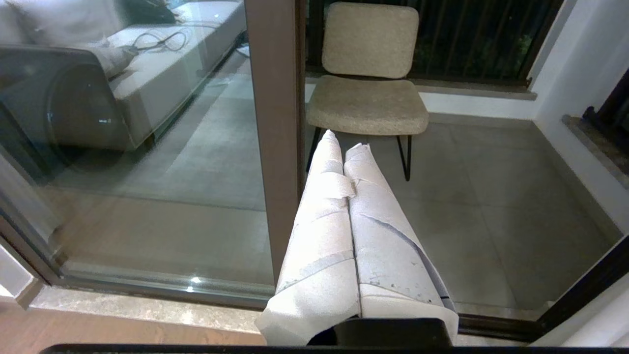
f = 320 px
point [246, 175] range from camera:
69.1 cm
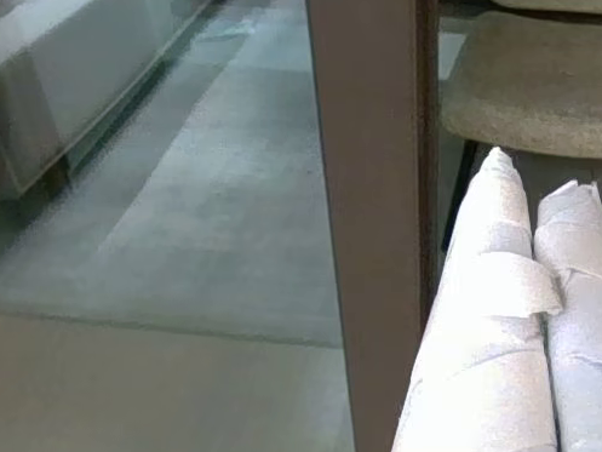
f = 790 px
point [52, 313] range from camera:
86.6 cm
